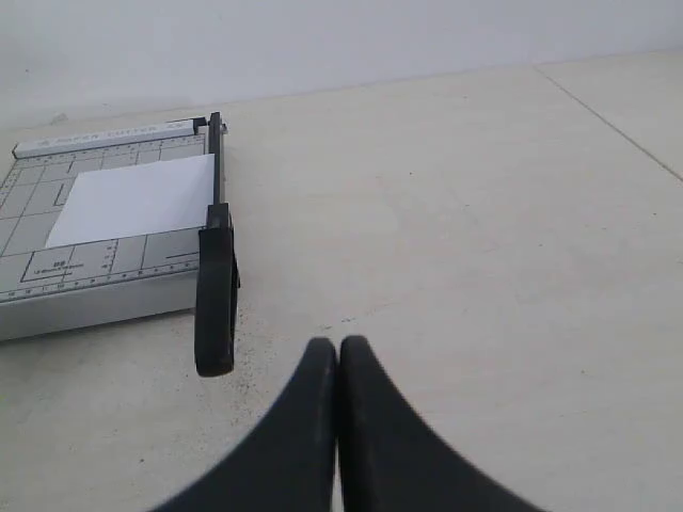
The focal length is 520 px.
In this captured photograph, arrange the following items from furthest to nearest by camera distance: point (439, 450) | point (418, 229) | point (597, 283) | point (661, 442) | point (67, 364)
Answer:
point (418, 229)
point (597, 283)
point (67, 364)
point (661, 442)
point (439, 450)

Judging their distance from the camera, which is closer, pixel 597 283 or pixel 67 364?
pixel 67 364

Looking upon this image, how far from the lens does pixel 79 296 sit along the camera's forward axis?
0.340 metres

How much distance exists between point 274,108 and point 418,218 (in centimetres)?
28.0

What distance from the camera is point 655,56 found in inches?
27.00

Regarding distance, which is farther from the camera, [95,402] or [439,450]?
[95,402]

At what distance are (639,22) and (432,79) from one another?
27.3 cm

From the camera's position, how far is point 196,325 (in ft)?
0.880

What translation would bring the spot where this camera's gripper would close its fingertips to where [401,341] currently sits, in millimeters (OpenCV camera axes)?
(40, 37, 214)

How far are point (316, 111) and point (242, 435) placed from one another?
418mm

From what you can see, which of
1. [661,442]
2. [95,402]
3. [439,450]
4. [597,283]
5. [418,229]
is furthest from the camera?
[418,229]

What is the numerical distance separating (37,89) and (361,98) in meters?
0.377

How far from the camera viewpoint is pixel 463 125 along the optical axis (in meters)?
0.565

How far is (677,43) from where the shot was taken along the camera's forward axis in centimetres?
70.2

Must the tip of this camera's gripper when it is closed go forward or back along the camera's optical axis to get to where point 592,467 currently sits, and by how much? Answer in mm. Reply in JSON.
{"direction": "forward", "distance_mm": 143}

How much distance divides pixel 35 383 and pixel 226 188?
0.231 m

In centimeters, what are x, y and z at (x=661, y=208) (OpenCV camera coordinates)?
(25.8, -2.0, 42.6)

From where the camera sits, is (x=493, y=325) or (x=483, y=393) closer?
(x=483, y=393)

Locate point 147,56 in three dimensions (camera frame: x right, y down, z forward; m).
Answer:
(-0.220, -0.205, 0.610)

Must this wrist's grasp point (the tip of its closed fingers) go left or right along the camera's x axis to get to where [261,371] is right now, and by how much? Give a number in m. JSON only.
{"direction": "left", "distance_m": 0.047}

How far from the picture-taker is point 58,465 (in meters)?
0.284

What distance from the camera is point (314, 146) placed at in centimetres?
55.1

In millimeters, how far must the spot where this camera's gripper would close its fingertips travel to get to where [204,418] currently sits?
209

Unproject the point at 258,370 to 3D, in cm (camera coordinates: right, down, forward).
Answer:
(-5.0, 8.4, 32.5)

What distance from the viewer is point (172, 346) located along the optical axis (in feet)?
1.134

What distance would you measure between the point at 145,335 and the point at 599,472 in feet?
0.914

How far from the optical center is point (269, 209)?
0.464 metres
